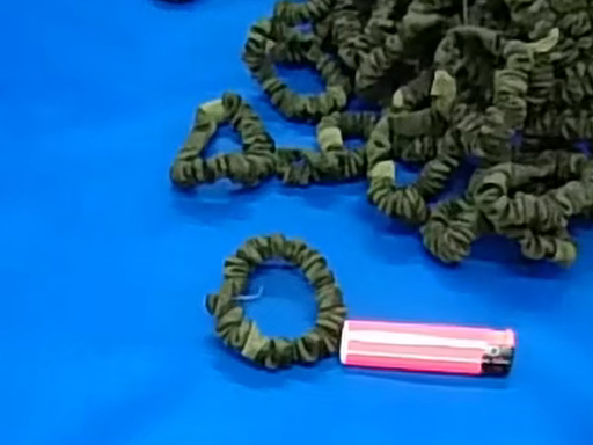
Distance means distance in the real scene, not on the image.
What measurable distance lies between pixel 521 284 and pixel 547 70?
111mm

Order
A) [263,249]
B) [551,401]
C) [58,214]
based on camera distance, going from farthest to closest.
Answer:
[58,214] → [263,249] → [551,401]

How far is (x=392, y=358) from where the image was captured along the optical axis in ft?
1.437

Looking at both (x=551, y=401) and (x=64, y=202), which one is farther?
(x=64, y=202)

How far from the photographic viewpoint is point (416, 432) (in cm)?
41.6

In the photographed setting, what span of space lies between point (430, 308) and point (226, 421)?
4.63 inches

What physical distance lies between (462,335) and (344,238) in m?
0.094

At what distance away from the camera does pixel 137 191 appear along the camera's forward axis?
525 millimetres

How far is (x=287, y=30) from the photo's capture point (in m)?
0.558

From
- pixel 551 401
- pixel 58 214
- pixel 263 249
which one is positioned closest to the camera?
pixel 551 401

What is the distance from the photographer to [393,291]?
0.479m

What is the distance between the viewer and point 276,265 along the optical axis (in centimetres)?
47.6

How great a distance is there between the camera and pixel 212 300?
1.455 feet

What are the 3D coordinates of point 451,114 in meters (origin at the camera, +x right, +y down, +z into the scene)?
(0.081, -0.057, 0.484)

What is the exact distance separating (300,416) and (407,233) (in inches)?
4.96

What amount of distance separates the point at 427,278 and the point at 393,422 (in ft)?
0.298

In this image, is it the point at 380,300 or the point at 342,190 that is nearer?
the point at 380,300

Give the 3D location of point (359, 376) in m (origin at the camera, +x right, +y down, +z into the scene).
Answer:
(0.030, 0.072, 0.439)

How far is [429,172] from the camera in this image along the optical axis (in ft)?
1.628

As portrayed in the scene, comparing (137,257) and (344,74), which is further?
(344,74)

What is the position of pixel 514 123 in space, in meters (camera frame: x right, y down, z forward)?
(0.108, -0.049, 0.458)

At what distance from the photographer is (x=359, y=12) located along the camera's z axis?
556 millimetres

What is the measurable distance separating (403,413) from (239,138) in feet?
0.643
